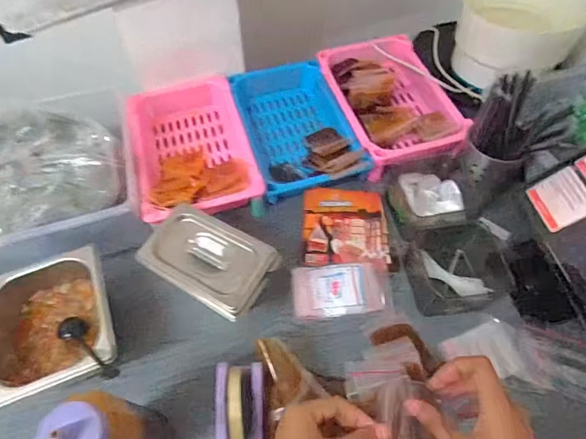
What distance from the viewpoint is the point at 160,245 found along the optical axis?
1.866ft

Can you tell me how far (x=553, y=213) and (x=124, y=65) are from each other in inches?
28.99

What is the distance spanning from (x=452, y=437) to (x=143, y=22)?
0.721 meters

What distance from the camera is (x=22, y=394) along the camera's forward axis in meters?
0.458

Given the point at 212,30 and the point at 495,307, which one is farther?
the point at 212,30

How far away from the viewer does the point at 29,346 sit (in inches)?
21.63

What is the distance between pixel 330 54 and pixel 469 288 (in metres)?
0.525

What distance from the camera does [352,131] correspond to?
743 millimetres

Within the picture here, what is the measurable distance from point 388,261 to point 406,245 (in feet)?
0.127

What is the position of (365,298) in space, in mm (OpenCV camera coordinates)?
(108, 117, 612)

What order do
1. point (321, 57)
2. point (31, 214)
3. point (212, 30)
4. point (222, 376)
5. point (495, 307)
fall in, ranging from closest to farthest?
point (222, 376) < point (31, 214) < point (495, 307) < point (212, 30) < point (321, 57)

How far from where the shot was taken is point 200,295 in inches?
20.98

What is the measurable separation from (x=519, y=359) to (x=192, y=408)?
46.3cm

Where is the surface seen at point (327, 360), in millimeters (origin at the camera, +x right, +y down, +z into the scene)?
(50, 204, 591)

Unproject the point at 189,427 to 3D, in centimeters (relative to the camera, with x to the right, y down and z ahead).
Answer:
(-13.8, 27.7, 53.5)

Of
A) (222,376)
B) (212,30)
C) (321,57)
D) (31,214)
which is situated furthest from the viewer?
(321,57)

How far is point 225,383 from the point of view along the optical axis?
0.483m

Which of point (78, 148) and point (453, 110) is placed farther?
point (453, 110)

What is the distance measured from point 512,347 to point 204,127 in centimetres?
64.8

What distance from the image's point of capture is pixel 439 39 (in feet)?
2.861

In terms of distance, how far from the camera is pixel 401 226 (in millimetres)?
681

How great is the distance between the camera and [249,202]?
2.274 feet

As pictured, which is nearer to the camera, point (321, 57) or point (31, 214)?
point (31, 214)
